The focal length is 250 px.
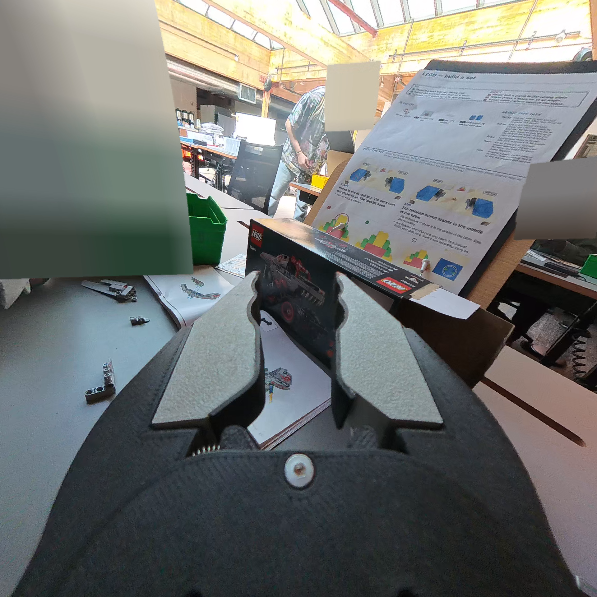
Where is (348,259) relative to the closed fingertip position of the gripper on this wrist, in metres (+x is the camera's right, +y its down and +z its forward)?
(0.063, -0.035, 0.163)

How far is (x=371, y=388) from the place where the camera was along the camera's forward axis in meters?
0.071

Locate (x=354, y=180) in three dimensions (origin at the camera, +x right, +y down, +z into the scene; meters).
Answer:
(0.105, -0.219, 0.464)

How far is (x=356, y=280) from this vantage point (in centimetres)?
27.8

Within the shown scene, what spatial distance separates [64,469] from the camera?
19.3 centimetres

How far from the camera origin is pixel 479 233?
1.129 feet

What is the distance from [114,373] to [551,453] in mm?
509

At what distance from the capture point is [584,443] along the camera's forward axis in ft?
1.043

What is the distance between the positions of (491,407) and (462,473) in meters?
0.386

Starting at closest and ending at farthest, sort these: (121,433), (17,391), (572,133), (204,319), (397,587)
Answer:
(397,587) < (121,433) < (204,319) < (17,391) < (572,133)

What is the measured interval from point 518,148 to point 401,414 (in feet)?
1.550

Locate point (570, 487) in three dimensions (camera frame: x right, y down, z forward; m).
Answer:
(0.285, 0.198, 0.263)

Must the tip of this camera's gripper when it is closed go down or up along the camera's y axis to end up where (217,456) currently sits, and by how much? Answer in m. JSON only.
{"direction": "down", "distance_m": 0.047}

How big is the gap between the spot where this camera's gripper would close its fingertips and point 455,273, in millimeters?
297

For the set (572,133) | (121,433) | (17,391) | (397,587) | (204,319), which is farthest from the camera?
(572,133)

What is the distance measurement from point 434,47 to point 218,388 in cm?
750.1

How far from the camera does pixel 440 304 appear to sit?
0.813 ft

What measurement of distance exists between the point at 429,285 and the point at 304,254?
0.508 ft

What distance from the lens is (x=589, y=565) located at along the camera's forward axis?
20.7cm

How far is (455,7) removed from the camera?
4793 mm

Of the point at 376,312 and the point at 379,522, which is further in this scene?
the point at 376,312

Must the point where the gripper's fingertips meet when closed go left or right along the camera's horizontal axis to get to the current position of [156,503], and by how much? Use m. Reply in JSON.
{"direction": "left", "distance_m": 0.025}

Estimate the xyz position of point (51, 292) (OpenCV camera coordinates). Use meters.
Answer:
(-0.358, -0.009, 0.363)

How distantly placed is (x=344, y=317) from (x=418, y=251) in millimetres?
335

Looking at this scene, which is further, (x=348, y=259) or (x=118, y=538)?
(x=348, y=259)

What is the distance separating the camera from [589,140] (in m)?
4.661

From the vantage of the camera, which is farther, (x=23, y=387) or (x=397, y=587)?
(x=23, y=387)
